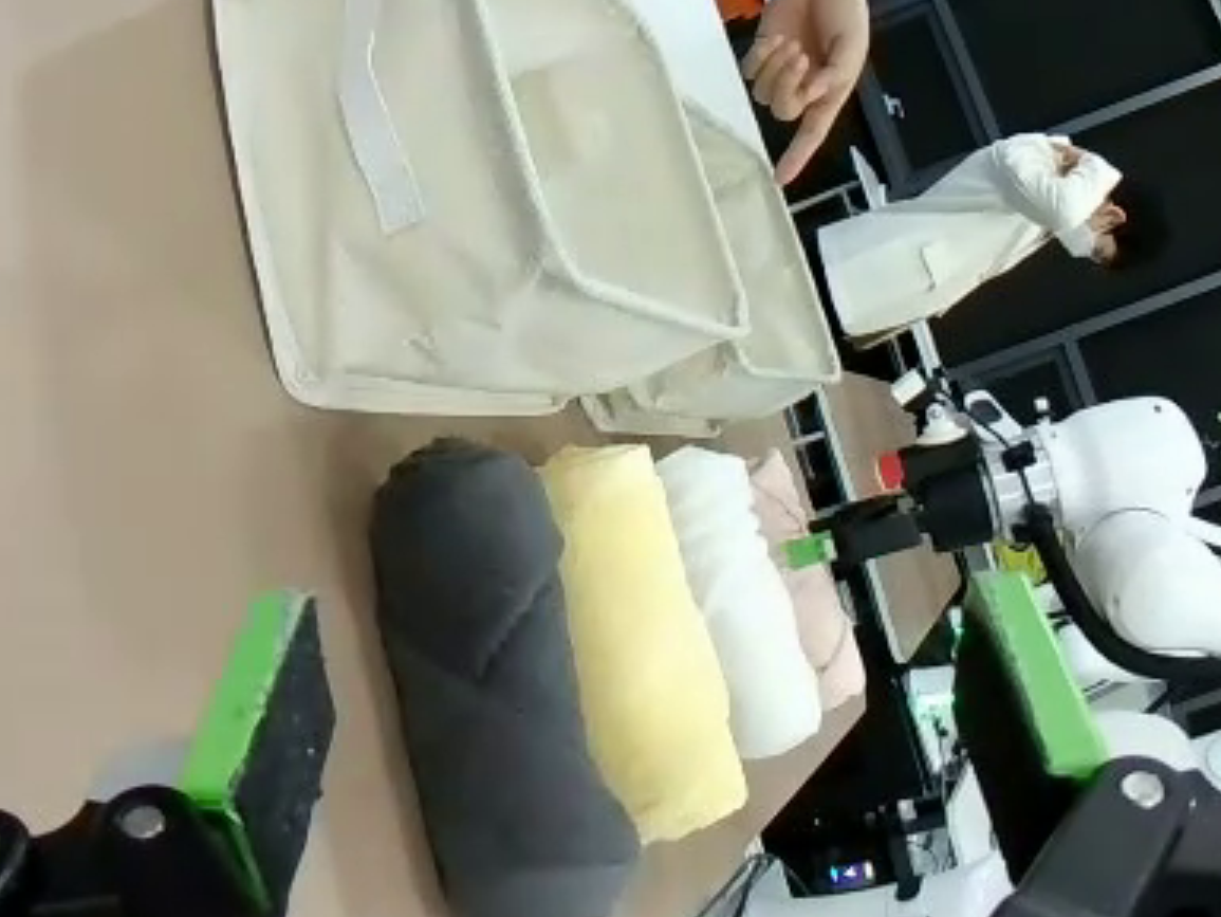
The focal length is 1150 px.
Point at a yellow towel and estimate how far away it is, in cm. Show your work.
Pixel: (645, 623)
Endpoints: (592, 448), (688, 833)
Apparent span = sqrt((688 - 592)**2 + (833 - 448)**2) = 397 px
Real span ~ 21.1 cm
Depth = focal length * real span / apparent span = 1150 * 21.1 / 397 = 61.1 cm
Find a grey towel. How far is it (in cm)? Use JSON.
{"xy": [505, 690], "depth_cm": 42.9}
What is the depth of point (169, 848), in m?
0.093
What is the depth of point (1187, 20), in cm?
384.4
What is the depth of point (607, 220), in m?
0.728
